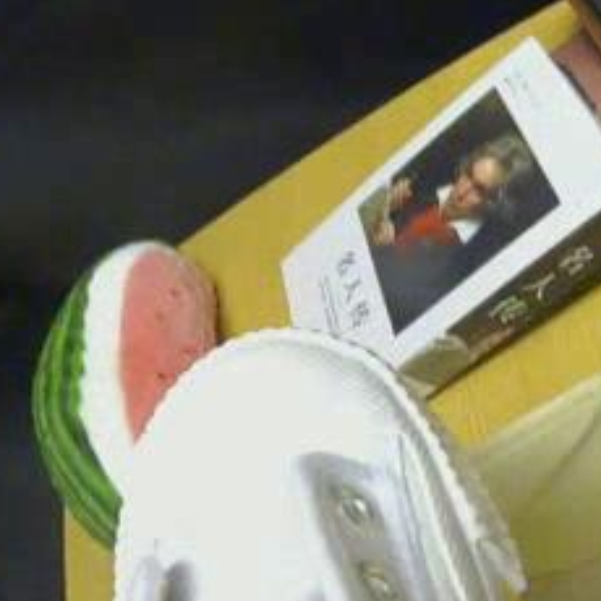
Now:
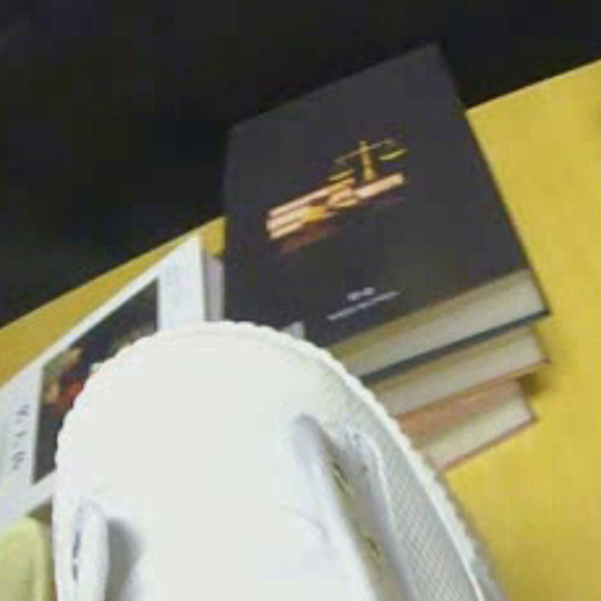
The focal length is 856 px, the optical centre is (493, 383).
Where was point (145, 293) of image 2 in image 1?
[482, 107]
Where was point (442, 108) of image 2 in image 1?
out of view
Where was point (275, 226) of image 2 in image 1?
out of view
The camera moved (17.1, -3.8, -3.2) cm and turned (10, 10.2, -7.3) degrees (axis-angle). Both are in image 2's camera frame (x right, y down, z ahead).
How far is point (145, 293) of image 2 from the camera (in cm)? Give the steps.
Same point in image 1: (482, 107)
Lens distortion: too large to triangulate
Depth by eye ≈ 56.6 cm
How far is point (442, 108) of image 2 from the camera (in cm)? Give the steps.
Same point in image 1: out of view, so can't triangulate
Depth by eye ≈ 51.5 cm
